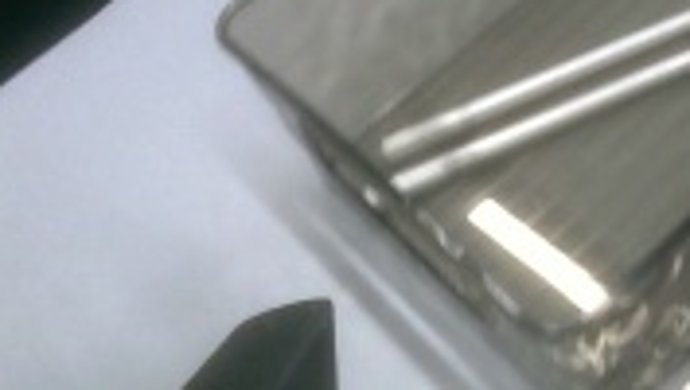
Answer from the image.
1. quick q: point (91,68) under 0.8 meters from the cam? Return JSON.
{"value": true}
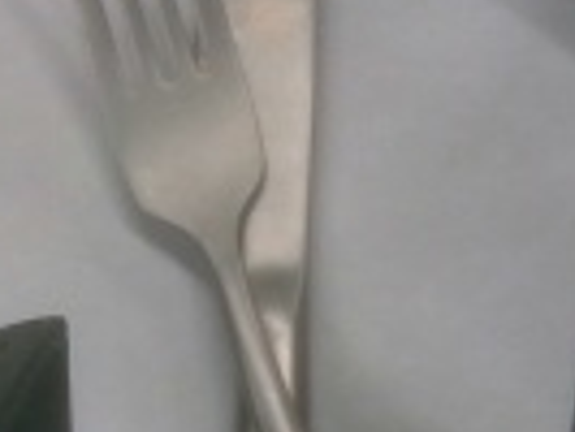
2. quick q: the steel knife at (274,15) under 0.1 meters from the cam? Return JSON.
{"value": false}
